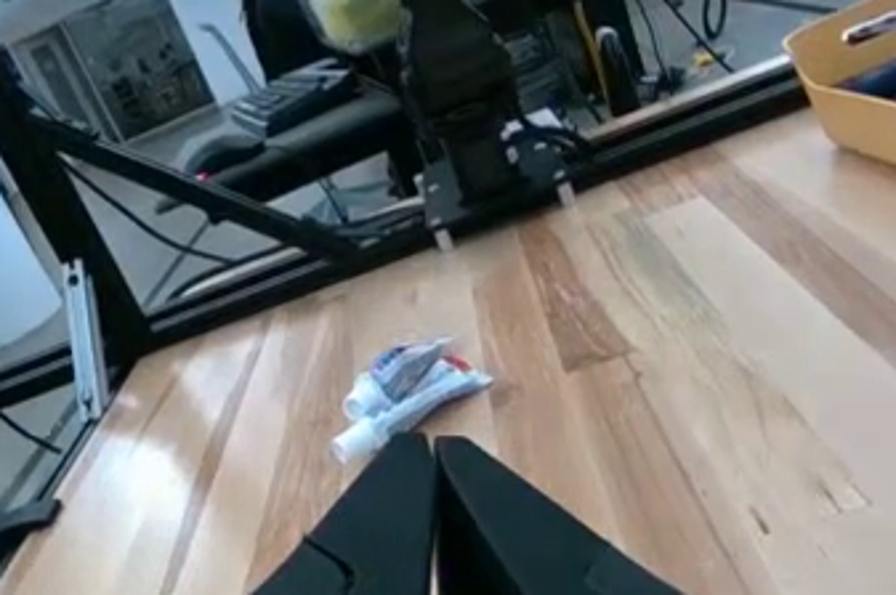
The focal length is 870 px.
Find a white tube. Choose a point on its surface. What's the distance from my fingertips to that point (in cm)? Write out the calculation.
Where the fingertips would meet: pixel (432, 471), depth ≈ 10.9 cm
White tube: pixel (458, 381), depth ≈ 49.8 cm
Forward = object depth - fingertip depth = 49.8 - 10.9 = 38.9 cm
Right of the fingertips ≈ 5.3 cm
Down from the fingertips ≈ 1.4 cm
Total distance = √(forward² + right² + down²) = √(38.9² + 5.3² + 1.4²) = 39.3 cm
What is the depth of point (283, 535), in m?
0.45
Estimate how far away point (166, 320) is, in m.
0.83
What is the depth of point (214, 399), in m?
0.65
